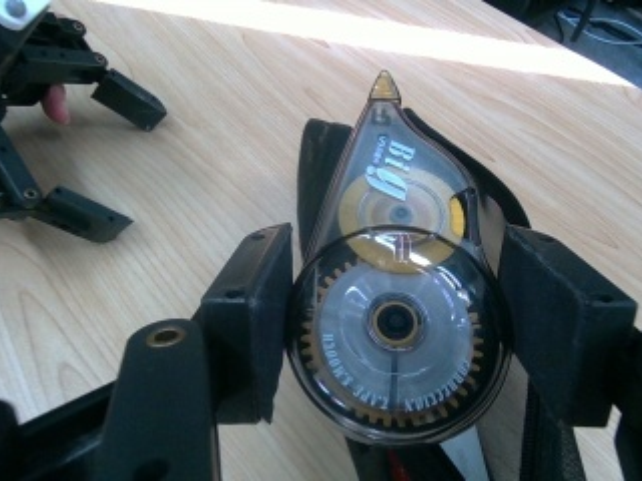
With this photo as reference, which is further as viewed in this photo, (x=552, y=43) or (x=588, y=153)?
(x=552, y=43)

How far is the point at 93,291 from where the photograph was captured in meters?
0.232

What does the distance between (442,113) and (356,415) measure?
296 mm

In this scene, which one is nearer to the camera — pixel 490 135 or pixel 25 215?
pixel 25 215

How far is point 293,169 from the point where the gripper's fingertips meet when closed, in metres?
0.191

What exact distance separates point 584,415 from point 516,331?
0.069ft

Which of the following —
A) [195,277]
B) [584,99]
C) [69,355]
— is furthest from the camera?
[584,99]

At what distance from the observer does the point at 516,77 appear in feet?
1.211

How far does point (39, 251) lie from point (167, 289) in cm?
7.5

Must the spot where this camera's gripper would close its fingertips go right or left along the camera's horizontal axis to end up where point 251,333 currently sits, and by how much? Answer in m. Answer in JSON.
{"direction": "left", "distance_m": 0.028}

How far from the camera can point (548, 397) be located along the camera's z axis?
7.8cm

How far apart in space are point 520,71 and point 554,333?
0.370 m

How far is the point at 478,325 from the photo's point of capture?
0.085 m

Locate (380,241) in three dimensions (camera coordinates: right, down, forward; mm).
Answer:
(12, 0, 88)

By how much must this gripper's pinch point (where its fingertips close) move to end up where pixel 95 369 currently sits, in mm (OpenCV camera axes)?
(-121, 52, 98)

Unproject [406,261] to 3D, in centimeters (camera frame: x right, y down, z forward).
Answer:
(1.7, 0.4, 8.7)

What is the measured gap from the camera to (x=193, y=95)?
32.9 cm

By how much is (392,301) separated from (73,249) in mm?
219

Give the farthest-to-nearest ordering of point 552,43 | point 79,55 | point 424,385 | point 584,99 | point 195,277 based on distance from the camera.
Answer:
point 552,43 > point 584,99 > point 79,55 > point 195,277 > point 424,385

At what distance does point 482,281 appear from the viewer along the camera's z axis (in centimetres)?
8.6

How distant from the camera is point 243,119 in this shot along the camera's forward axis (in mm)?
316

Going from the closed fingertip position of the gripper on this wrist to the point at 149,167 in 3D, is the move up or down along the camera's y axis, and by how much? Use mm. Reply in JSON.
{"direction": "up", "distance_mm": 55}

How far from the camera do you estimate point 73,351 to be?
214 mm

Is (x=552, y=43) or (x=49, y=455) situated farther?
(x=552, y=43)

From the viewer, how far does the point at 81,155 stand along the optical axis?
0.288 meters

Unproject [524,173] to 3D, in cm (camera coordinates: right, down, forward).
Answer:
(14.5, -4.8, 30.0)

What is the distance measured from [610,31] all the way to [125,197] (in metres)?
2.048
